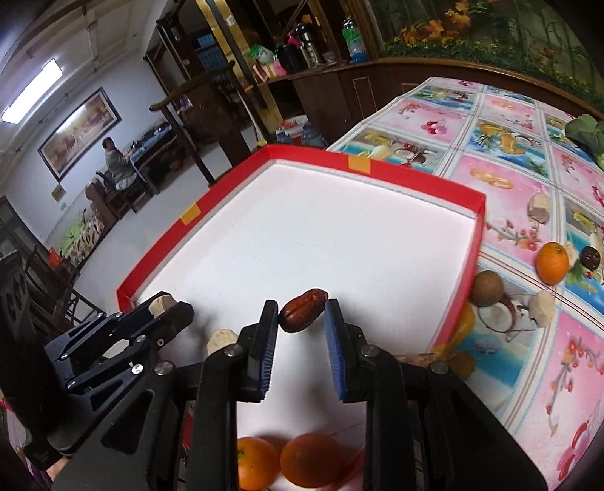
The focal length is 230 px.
> How far does the camera sit from the surface at (410, 146) (cm)? Leave out the unit.
25.2
> From the camera's point of view, is the surface at (202, 380) or the surface at (441, 204) farther away?
surface at (441, 204)
> Please identify which of the surface at (403, 131) and the surface at (379, 56) is nearest the camera.
surface at (403, 131)
